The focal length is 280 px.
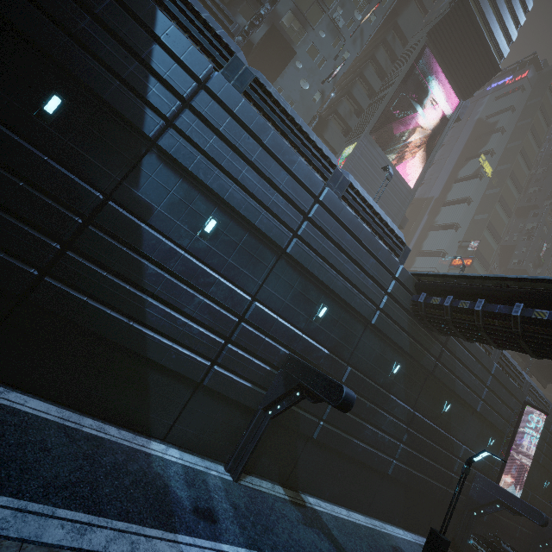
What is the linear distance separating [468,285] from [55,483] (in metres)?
15.8

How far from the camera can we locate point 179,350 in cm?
965

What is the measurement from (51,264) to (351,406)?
396 inches

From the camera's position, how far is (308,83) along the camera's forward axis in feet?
84.6

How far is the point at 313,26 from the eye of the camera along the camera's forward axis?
25781 mm

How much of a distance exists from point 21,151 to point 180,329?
22.1 feet

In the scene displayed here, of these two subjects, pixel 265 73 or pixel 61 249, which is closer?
pixel 61 249

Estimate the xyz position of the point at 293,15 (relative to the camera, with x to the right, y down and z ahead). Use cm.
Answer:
(160, -2363, 2500)

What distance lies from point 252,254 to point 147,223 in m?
3.88

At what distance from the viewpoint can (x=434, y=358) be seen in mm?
16391

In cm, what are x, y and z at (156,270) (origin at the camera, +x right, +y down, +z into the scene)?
(-398, -19, 919)

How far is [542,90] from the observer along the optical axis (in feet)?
183

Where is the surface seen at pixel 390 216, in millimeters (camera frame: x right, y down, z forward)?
(12215, -6407, 29500)

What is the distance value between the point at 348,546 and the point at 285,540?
3.65 m

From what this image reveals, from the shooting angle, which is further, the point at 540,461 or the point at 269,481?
the point at 540,461

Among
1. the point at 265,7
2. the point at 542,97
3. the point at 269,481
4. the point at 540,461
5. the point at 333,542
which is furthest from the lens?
the point at 542,97

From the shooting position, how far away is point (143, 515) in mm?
6422

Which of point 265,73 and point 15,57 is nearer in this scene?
point 15,57

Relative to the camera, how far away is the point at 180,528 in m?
6.70

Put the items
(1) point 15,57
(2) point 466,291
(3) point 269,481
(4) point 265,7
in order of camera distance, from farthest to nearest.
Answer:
(4) point 265,7, (2) point 466,291, (3) point 269,481, (1) point 15,57

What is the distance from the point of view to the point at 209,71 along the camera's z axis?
9680mm

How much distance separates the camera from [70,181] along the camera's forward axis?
8.04m

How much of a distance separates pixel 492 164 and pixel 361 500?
207ft
